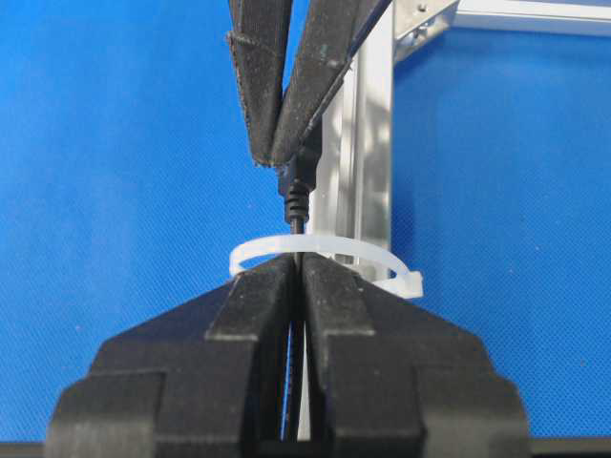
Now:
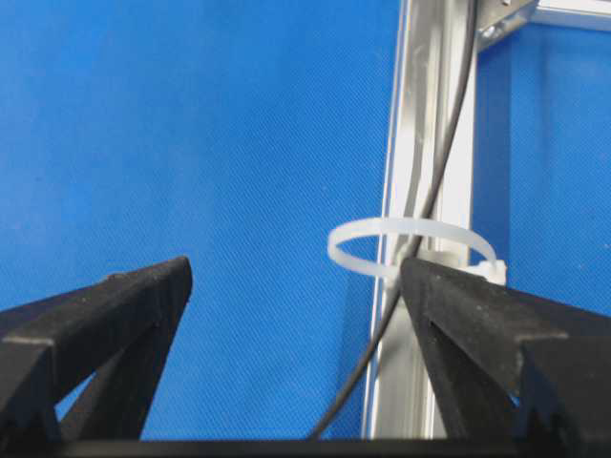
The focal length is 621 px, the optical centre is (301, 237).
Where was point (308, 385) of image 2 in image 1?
hidden
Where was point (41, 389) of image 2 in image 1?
on the gripper
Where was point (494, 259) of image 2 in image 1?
[405, 272]
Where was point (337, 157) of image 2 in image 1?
[261, 175]
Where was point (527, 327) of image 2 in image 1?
on the gripper
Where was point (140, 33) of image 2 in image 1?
[59, 59]
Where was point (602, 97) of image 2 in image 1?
[528, 100]
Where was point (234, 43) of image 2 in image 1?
[155, 64]
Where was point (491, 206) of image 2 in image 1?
[418, 216]
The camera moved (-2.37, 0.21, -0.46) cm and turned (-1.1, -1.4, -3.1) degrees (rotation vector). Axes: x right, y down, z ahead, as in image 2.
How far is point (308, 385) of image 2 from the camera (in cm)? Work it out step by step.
Match in image 1: hidden, so can't triangulate
Depth by eye: about 22.3 cm
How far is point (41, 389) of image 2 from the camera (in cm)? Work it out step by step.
Match in image 1: it moves with the camera, so can't triangulate
Depth by eye: about 8.2 cm
